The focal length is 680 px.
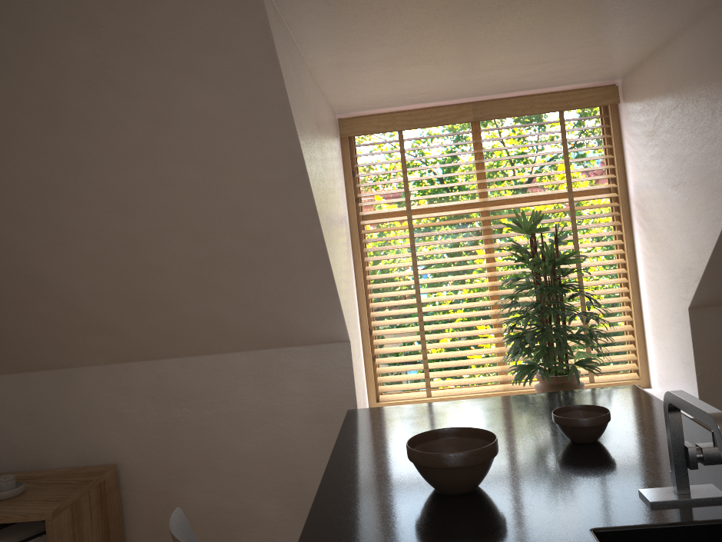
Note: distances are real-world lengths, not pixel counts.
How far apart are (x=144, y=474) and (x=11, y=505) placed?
0.59 meters

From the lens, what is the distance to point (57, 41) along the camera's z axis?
1.80 metres

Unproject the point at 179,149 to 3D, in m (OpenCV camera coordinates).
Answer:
(-0.57, -0.38, 2.12)

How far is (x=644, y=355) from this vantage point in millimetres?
3545

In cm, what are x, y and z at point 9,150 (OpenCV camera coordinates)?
(-110, -38, 209)

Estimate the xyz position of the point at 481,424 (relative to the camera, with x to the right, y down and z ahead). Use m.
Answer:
(0.36, 0.46, 2.07)

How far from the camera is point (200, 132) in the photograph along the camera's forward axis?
6.78 feet

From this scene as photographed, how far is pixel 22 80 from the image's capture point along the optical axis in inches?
74.4

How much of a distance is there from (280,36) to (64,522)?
1.99 m

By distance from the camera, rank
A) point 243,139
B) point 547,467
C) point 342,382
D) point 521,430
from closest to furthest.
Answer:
point 547,467 → point 521,430 → point 243,139 → point 342,382

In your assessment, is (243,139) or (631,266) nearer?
(243,139)

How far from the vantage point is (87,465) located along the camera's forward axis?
3147 mm

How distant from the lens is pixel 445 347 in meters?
3.56

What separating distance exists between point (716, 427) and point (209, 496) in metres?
2.46

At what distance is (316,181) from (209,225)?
413 mm

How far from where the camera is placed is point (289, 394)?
3069 mm

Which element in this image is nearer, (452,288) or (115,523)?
(115,523)

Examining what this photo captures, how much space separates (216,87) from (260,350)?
144 cm

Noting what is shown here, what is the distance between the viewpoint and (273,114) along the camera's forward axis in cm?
202

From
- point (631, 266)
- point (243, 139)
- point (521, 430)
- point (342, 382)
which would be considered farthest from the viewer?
point (631, 266)

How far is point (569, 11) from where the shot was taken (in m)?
2.24

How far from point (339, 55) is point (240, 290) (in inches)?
38.9

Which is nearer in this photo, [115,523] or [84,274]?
[84,274]
